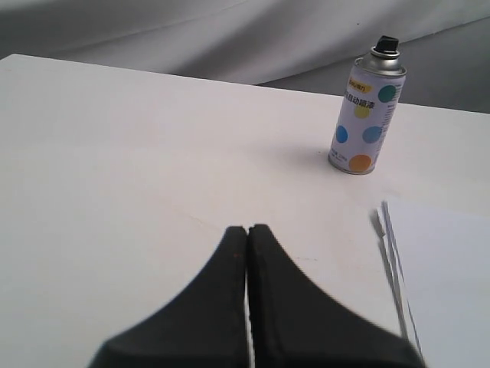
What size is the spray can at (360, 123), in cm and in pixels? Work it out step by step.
Actual size ≈ 16.1 cm
Edge pixels: (344, 171), (391, 37)
Apparent size = √((391 − 344)² + (171 − 37)²) = 142 px
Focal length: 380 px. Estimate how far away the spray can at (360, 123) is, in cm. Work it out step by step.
Distance = focal length × actual size ÷ apparent size = 380 × 16.1 ÷ 142 = 43.1 cm
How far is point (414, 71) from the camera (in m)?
0.928
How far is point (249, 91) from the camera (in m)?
0.666
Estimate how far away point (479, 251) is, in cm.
37.2
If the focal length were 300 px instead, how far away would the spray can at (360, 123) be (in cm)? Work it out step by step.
Distance = focal length × actual size ÷ apparent size = 300 × 16.1 ÷ 142 = 34.0 cm
